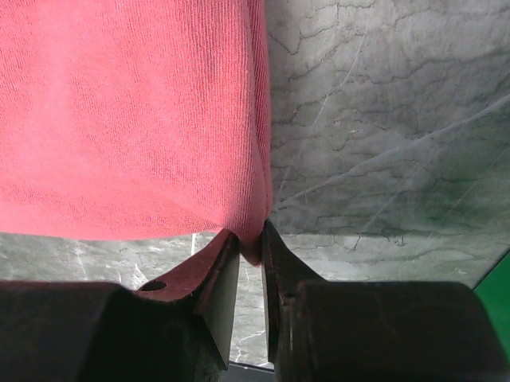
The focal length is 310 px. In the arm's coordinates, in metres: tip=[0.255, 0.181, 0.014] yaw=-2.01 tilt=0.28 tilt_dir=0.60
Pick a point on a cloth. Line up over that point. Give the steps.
Cloth: pixel (135, 101)
Where the gripper would land: (250, 228)
Offset right in the picture ≈ -0.038 m
Offset up in the picture ≈ 0.064 m
Picture right, in the arm's axes = (cos(yaw), sin(yaw)) = (cos(-2.01), sin(-2.01)) = (-0.425, -0.905)
Picture up, in the arm's axes = (-sin(yaw), cos(yaw)) = (0.905, -0.425)
Move = offset right × picture right + offset up × picture up = -0.038 × (-0.425, -0.905) + 0.064 × (0.905, -0.425) = (0.074, 0.007) m
New position = tip + move = (0.255, 0.181) + (0.074, 0.007) = (0.329, 0.188) m
Distance to move = √(0.074² + 0.007²) = 0.074 m
Lined up before moving (within 0.02 m)? 0.074 ≥ 0.02, so no
